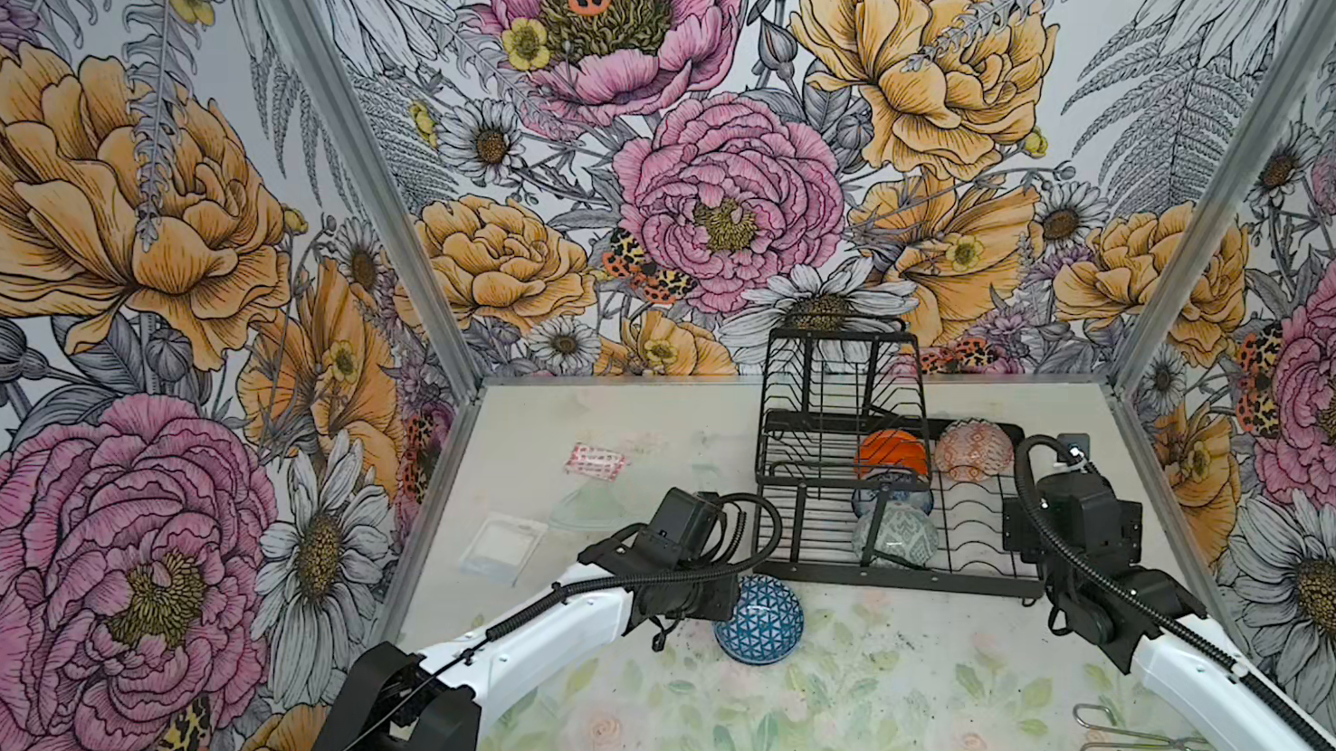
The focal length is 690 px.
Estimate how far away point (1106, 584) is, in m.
0.536
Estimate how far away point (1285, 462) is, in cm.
89.6
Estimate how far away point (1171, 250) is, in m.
1.082
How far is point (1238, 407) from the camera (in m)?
0.987
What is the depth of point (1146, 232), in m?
1.060
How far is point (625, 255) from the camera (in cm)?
108.1
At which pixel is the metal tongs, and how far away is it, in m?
(1076, 708), 0.868 m
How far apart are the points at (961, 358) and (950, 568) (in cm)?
44.5
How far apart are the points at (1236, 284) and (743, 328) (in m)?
0.745
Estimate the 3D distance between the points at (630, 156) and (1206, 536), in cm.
102.9
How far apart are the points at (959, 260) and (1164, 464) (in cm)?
50.1
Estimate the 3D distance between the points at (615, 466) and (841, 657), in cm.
47.0
